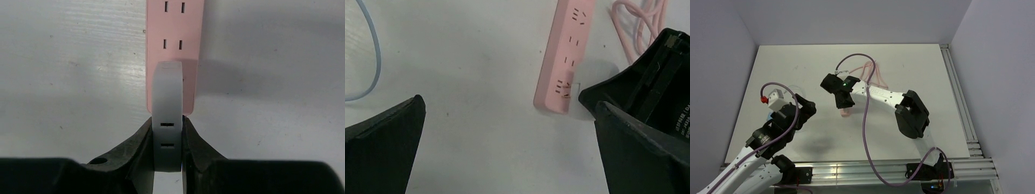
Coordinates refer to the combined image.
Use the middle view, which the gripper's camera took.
[request] What's the forward offset of the strip at pixel (570, 42) from the fingertips along the tool axis, in cm?
[reply] 18.7
[request] Should the TCP slide left or right to align with the strip at pixel (570, 42)?
[reply] right
